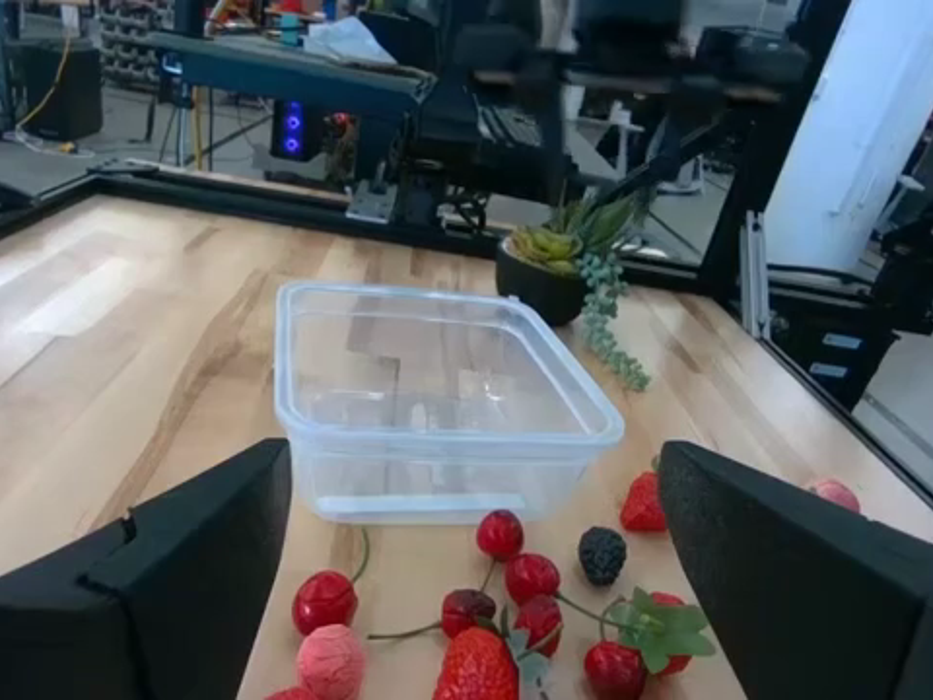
hmm, the dark blackberry @ (603, 551)... left of my hand or right? Tell me briefly.
To grasp the dark blackberry @ (603, 551), the jaws have to slide right.
hmm, the strawberry @ (642, 518)... left of my hand or right? Tell me briefly.
To grasp the strawberry @ (642, 518), the jaws have to slide right.
How far must the end effector move forward until its tips are level with the dark blackberry @ (603, 551)? Tell me briefly.
To be level with the dark blackberry @ (603, 551), the gripper must still advance 156 mm.
what is distance of the strawberry @ (642, 518) to the camera
Tell me briefly.
The strawberry @ (642, 518) is at a depth of 344 mm.
